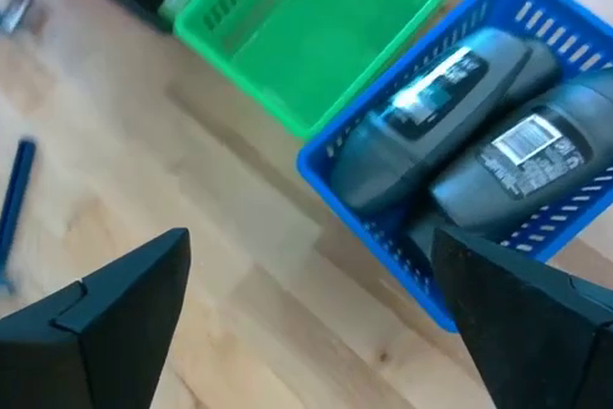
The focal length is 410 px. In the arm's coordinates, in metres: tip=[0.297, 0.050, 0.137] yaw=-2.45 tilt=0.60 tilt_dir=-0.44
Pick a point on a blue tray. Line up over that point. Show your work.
Blue tray: pixel (384, 255)
Where the gripper would land: (367, 255)
Offset right in the picture ≈ 0.012 m
Offset up in the picture ≈ 0.000 m
Picture right, in the arm's axes = (cos(yaw), sin(yaw)) = (cos(-2.45), sin(-2.45)) = (-0.770, -0.638)
Picture up, in the arm's axes = (-sin(yaw), cos(yaw)) = (0.638, -0.770)
Move = offset right × picture right + offset up × picture up = 0.012 × (-0.770, -0.638) + 0.000 × (0.638, -0.770) = (-0.009, -0.008) m
Goal = tip + move = (0.297, 0.050) + (-0.009, -0.008) = (0.288, 0.042) m
Length of the move = √((-0.009)² + (-0.008)²) = 0.012 m
Lined up already (within 0.02 m)? 0.012 < 0.02, so yes
